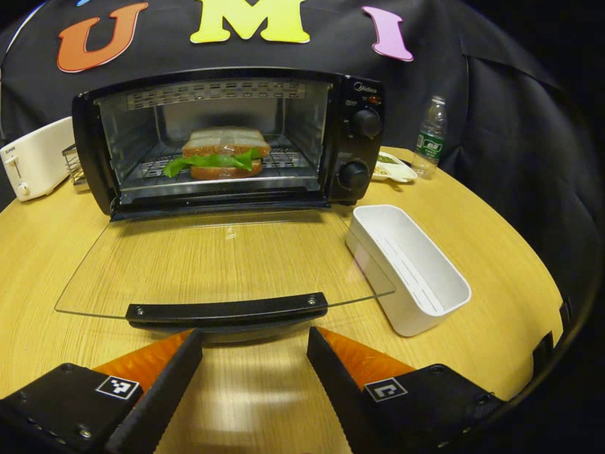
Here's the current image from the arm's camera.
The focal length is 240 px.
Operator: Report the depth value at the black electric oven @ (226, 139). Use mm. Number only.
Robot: 259
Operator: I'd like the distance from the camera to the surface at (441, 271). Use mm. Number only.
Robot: 196
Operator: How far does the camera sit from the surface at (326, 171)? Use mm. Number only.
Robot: 262
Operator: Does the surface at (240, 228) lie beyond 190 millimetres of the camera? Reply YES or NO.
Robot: YES
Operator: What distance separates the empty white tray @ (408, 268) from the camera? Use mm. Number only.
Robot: 233
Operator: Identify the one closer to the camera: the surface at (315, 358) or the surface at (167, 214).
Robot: surface at (315, 358)
